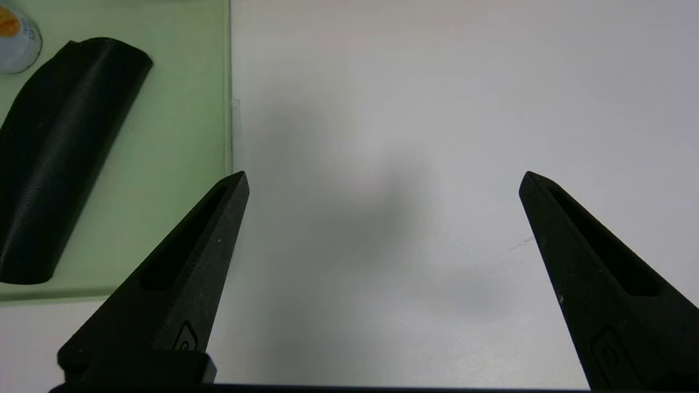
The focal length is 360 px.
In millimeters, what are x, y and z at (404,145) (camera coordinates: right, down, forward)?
(37, -38, 254)

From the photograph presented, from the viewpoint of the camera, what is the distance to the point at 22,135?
234 millimetres

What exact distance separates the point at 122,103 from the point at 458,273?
0.268 metres

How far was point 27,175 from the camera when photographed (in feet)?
0.748

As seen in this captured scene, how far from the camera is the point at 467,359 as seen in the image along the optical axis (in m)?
0.230

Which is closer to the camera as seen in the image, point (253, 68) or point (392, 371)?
point (392, 371)

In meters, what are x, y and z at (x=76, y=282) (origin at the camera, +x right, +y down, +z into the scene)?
(-0.201, 0.061, 0.255)

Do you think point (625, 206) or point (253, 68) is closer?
point (625, 206)

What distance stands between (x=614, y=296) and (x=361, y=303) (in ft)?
0.601

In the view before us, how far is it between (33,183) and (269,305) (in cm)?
17.2

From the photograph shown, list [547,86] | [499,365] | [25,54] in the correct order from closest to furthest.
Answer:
[499,365] → [547,86] → [25,54]

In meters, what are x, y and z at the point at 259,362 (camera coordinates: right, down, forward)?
(-0.063, 0.111, 0.240)

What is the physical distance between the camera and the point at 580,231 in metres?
0.089

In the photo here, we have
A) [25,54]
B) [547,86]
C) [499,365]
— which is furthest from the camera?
[25,54]

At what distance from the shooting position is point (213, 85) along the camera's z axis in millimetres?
270

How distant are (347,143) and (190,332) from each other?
0.648 feet

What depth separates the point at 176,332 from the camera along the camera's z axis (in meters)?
0.069

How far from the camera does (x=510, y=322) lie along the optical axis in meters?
0.231

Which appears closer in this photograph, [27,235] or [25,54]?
[27,235]

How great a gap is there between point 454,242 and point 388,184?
60 millimetres

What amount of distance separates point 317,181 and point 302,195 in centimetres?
1.5

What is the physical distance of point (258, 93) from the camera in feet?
0.883

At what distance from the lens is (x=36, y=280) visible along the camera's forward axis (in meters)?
0.240
